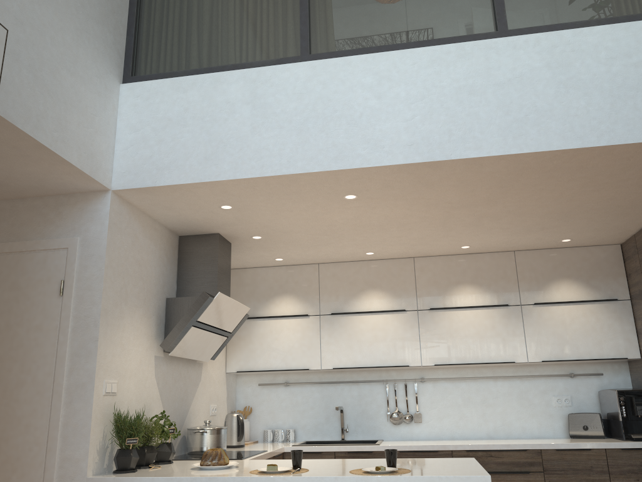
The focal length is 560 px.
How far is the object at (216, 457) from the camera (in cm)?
310.9
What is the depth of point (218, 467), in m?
3.08
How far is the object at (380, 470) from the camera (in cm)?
270.6
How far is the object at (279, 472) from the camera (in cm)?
285.4
